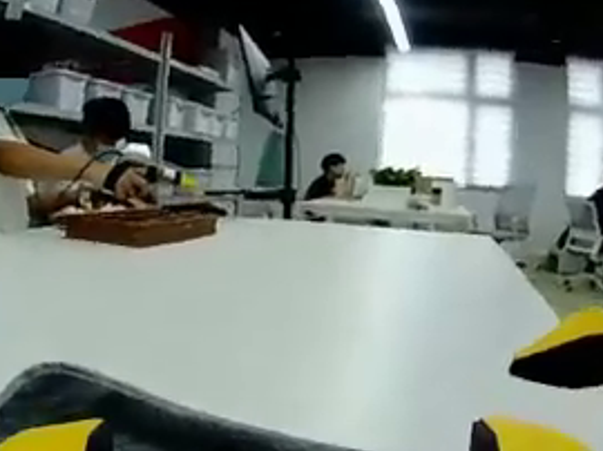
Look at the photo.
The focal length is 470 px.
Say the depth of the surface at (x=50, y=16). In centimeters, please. around 222.0 centimeters
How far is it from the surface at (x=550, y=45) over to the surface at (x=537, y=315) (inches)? around 217.0 inches
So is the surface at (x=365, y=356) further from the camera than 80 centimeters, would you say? no
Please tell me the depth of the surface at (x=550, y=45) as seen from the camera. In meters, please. around 4.824 meters
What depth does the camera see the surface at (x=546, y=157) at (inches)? around 199.1 inches
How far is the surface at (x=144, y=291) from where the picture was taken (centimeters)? around 61.1 centimeters
